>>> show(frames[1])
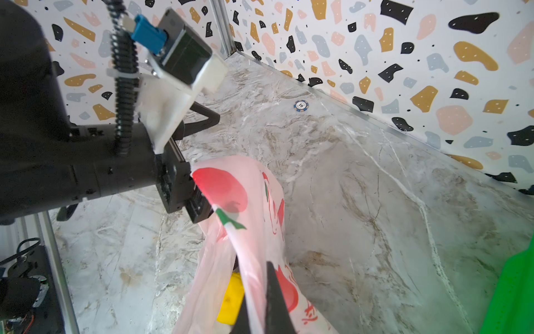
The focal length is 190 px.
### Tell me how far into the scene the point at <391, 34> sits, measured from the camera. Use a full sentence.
In camera coordinates, the point at <391, 34> has a depth of 350 millimetres.

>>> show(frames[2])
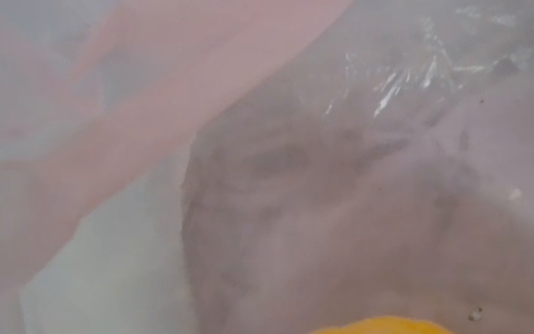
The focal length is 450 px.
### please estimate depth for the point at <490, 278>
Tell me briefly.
The depth of the point at <490, 278> is 96 millimetres.

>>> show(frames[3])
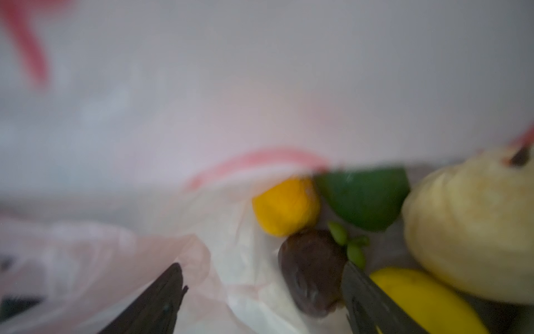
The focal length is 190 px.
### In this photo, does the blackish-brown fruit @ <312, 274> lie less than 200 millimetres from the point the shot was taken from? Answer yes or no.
Yes.

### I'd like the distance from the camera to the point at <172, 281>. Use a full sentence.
The distance between the lens and the point at <172, 281> is 83 millimetres.

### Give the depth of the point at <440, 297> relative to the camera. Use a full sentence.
The camera sees the point at <440, 297> at a depth of 99 millimetres.

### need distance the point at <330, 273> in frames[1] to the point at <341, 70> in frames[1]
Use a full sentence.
Going straight from the point at <330, 273> in frames[1] to the point at <341, 70> in frames[1] covers 432 millimetres.

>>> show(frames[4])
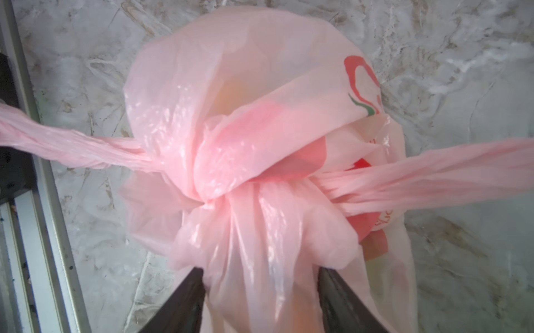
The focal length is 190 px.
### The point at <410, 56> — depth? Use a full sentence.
Along the camera's viewing axis, the point at <410, 56> is 234 millimetres out.

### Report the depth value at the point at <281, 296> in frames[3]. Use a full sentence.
In camera coordinates, the point at <281, 296> in frames[3] has a depth of 183 millimetres.

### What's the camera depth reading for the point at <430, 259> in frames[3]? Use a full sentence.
The point at <430, 259> in frames[3] appears at a camera distance of 103 millimetres.

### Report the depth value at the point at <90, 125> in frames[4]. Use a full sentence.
From the lens, the point at <90, 125> in frames[4] is about 239 millimetres away.

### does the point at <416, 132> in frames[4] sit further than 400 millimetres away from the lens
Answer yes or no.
No.

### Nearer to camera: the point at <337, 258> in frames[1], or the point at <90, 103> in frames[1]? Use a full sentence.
Of the point at <337, 258> in frames[1] and the point at <90, 103> in frames[1], the one in front from the camera's view is the point at <337, 258> in frames[1].

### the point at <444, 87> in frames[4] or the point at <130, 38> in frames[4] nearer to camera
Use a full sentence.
The point at <444, 87> in frames[4] and the point at <130, 38> in frames[4] differ in depth, and the closer of them is the point at <444, 87> in frames[4].

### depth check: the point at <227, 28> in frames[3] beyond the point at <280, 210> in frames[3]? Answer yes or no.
Yes.

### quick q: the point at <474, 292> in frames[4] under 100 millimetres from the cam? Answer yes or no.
No.

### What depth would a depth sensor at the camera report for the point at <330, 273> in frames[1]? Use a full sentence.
From the look of it, the point at <330, 273> in frames[1] is 321 millimetres from the camera.

